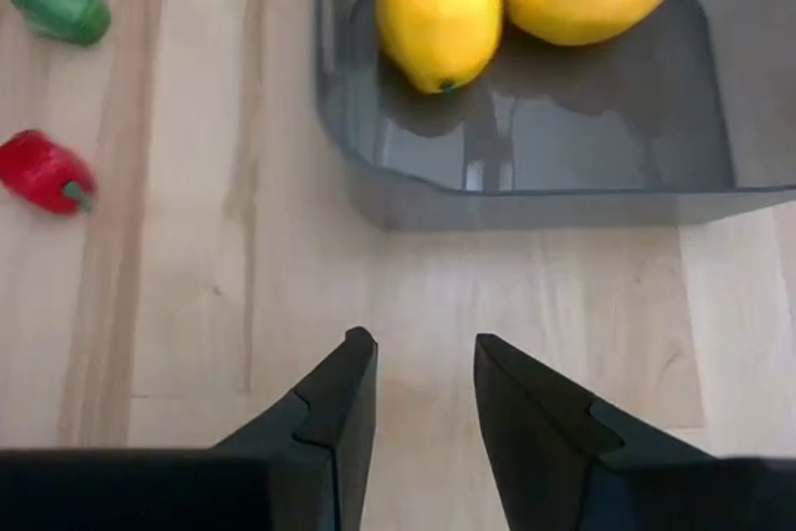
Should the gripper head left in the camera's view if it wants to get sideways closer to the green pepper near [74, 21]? yes
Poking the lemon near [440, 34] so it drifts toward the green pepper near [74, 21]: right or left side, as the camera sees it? right
